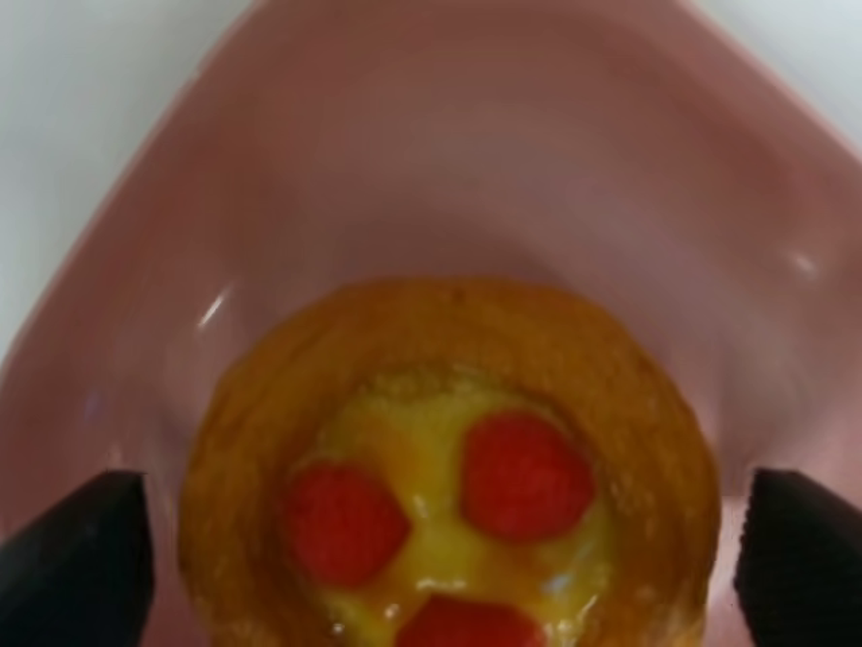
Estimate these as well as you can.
Relative to where the jaws point in the wrist view, the bowl near <445, 150> is 5.0 cm up.
The bowl near <445, 150> has a depth from the camera of 13.5 cm.
